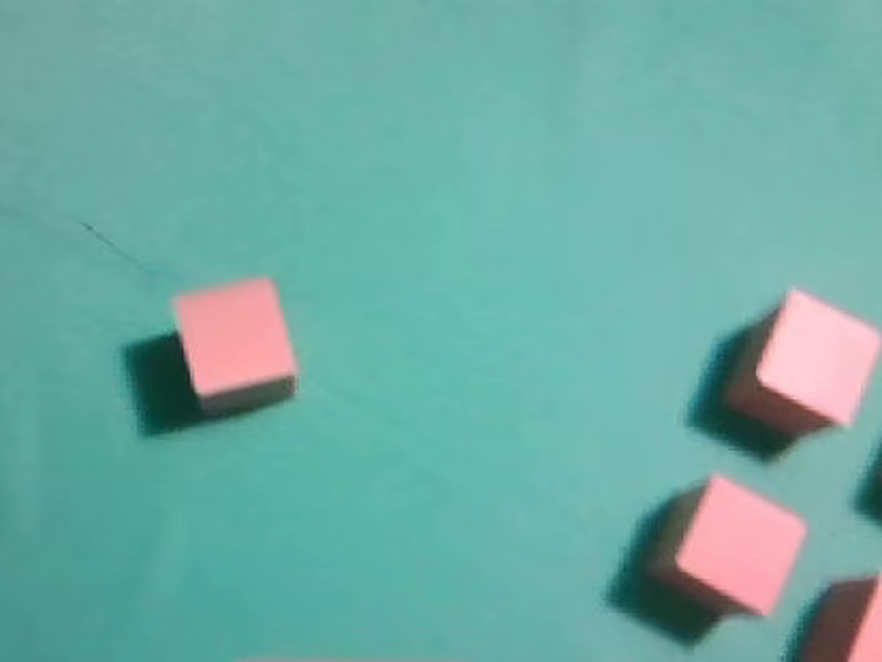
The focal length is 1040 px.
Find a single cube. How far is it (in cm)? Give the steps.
Position in the image: (231, 344)
Edges: (221, 286), (252, 408)
Size in the image = √((252 − 221)² + (408 − 286)²) = 126 px
Real size ≈ 3.8 cm
Depth = focal length × real size / size in the image = 1040 × 3.8 / 126 = 31.4 cm
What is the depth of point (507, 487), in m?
0.33
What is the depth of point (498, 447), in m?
0.34
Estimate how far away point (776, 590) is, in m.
0.30
